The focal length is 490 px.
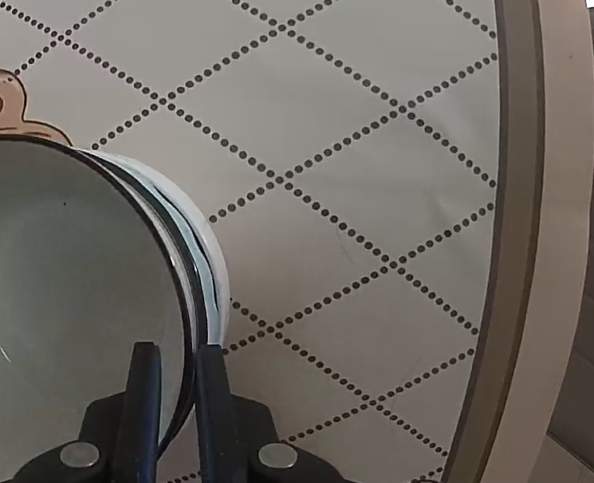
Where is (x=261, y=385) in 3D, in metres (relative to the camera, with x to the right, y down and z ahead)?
(-0.015, 0.068, 0.228)

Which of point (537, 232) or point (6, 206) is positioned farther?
point (537, 232)

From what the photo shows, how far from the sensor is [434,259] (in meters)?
0.217

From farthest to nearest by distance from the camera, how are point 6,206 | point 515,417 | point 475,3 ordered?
point 515,417, point 475,3, point 6,206

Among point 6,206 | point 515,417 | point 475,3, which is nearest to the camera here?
point 6,206

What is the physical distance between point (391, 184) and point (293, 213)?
0.149 feet

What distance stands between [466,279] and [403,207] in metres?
0.046

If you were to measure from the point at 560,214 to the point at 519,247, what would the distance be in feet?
0.089

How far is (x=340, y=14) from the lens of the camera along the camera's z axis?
0.201 metres

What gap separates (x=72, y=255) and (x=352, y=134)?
12.5cm

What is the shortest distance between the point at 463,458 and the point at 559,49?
20.6 centimetres

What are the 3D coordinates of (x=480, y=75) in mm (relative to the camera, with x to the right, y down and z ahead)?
(86, -72, 204)

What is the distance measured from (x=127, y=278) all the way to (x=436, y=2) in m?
0.176

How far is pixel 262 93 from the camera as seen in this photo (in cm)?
20.7

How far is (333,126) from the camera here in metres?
0.209

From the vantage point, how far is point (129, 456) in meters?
0.074

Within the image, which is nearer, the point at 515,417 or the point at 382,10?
the point at 382,10

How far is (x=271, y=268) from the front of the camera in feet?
0.718

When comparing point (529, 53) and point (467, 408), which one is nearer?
point (529, 53)

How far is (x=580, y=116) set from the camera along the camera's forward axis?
0.672 feet

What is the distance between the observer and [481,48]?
0.202 m

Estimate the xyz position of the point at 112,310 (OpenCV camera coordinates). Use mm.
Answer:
(-62, 24, 157)

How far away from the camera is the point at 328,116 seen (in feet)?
0.683
